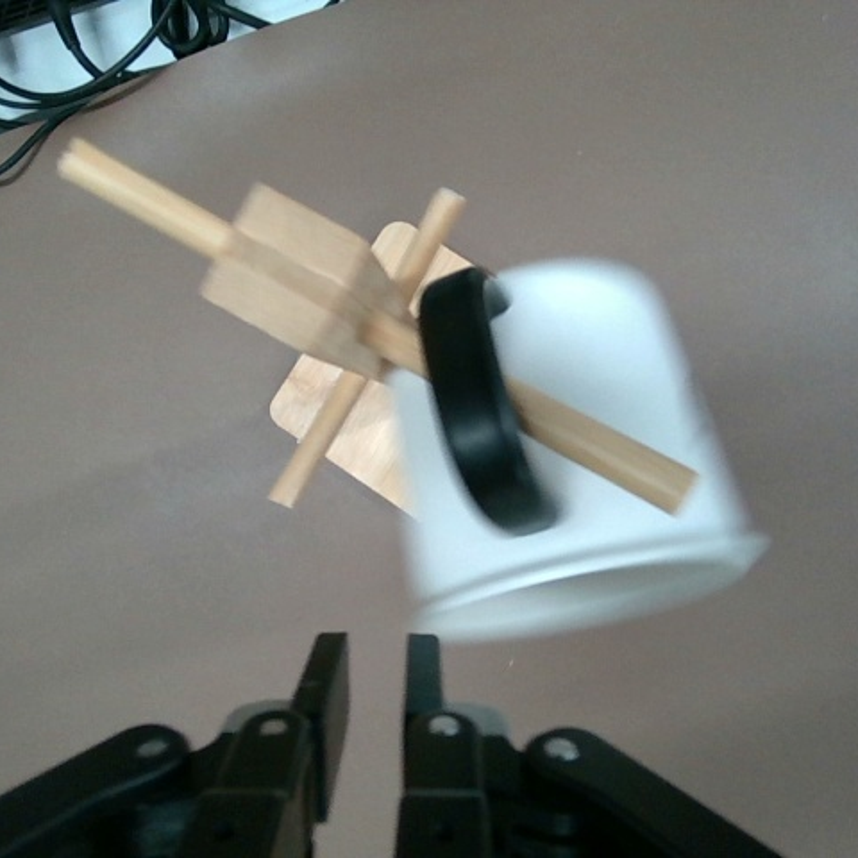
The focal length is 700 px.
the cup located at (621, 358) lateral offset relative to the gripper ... Right: 61 millimetres
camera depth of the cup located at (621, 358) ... 174 millimetres
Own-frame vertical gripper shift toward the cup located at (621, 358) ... Up
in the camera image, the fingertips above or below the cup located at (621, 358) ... Below
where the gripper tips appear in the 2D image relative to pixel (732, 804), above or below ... Above
